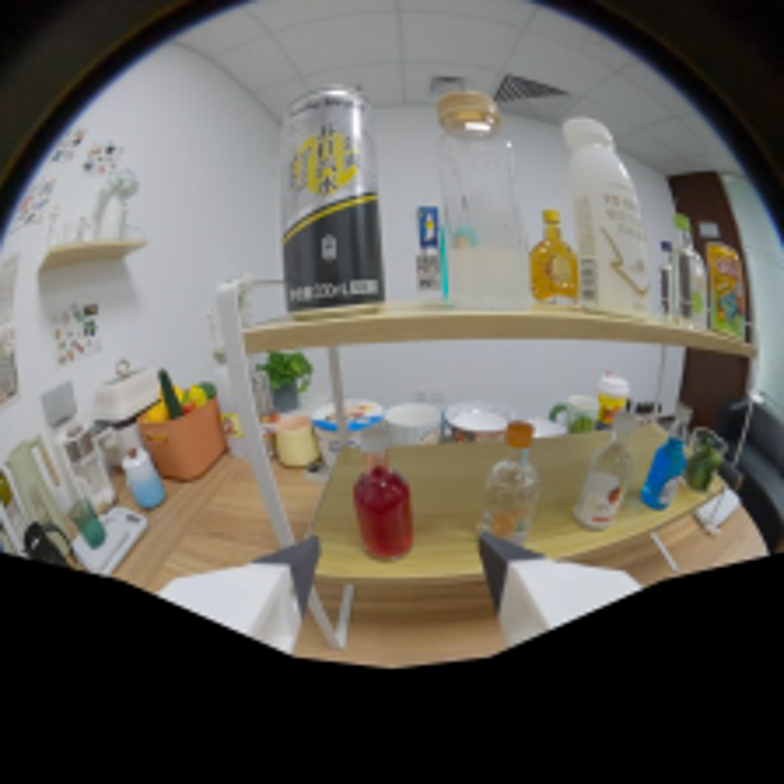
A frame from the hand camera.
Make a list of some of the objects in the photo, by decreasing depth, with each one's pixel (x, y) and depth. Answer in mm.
1. green potted plant: [288, 376], 1317 mm
2. yellow cup: [295, 439], 592 mm
3. orange basket: [187, 446], 523 mm
4. blue bottle: [145, 484], 427 mm
5. yellow liquor bottle: [551, 267], 233 mm
6. red liquid bottle: [383, 516], 182 mm
7. clear glass bottle: [512, 488], 178 mm
8. clear glass bottle: [610, 467], 178 mm
9. clear glass bottle: [484, 232], 132 mm
10. black silver can: [330, 211], 124 mm
11. white plastic bottle: [607, 211], 119 mm

